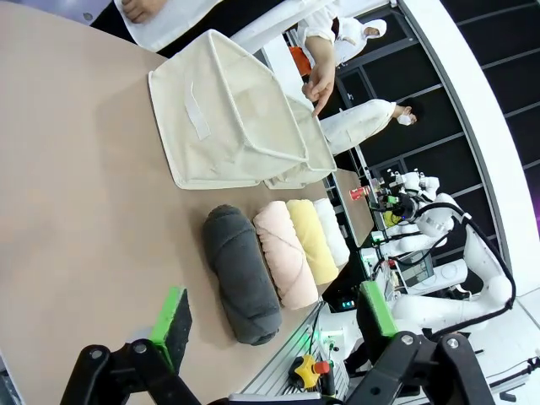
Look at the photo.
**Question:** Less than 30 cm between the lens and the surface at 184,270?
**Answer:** no

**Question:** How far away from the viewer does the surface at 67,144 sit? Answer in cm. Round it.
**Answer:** ~29 cm

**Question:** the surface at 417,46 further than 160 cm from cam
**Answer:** yes

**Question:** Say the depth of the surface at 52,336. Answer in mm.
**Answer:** ~210 mm

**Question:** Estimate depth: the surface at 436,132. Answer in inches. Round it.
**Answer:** ~161 in

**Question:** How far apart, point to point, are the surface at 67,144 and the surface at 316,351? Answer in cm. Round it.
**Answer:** ~97 cm

